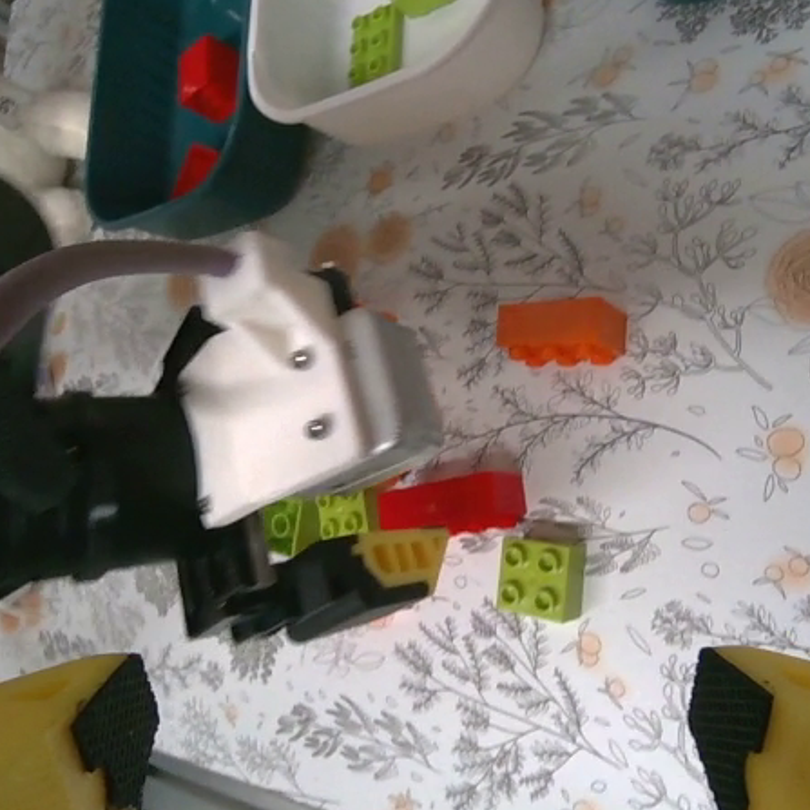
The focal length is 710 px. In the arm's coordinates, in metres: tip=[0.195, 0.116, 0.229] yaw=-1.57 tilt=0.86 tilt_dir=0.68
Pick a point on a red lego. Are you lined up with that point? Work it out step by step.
Red lego: pixel (475, 502)
Where the gripper would land if it went straight down: (762, 591)
Offset right in the image ≈ -0.106 m
Offset up in the image ≈ 0.038 m
Image right, in the arm's axes = (cos(yaw), sin(yaw)) = (cos(-1.57), sin(-1.57)) = (0.001, -1.000)
Image up, in the arm's axes = (-sin(yaw), cos(yaw)) = (1.000, 0.001)
Move = offset right · image right + offset up · image up = -0.106 · (0.001, -1.000) + 0.038 · (1.000, 0.001) = (0.038, 0.106) m
Target = tip + move = (0.195, 0.116) + (0.038, 0.106) = (0.233, 0.222) m
Length of the move = √(0.038² + 0.106²) = 0.113 m
Lined up (within 0.02 m)? 0.113 ≥ 0.02, so no
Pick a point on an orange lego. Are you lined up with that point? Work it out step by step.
Orange lego: pixel (564, 330)
Where the gripper would land if it went straight down: (762, 591)
Offset right in the image ≈ -0.059 m
Offset up in the image ≈ 0.107 m
Image right, in the arm's axes = (cos(yaw), sin(yaw)) = (cos(-1.57), sin(-1.57)) = (0.001, -1.000)
Image up, in the arm's axes = (-sin(yaw), cos(yaw)) = (1.000, 0.001)
Move = offset right · image right + offset up · image up = -0.059 · (0.001, -1.000) + 0.107 · (1.000, 0.001) = (0.107, 0.059) m
Target = tip + move = (0.195, 0.116) + (0.107, 0.059) = (0.302, 0.175) m
Length of the move = √(0.107² + 0.059²) = 0.122 m
Lined up (within 0.02 m)? 0.122 ≥ 0.02, so no
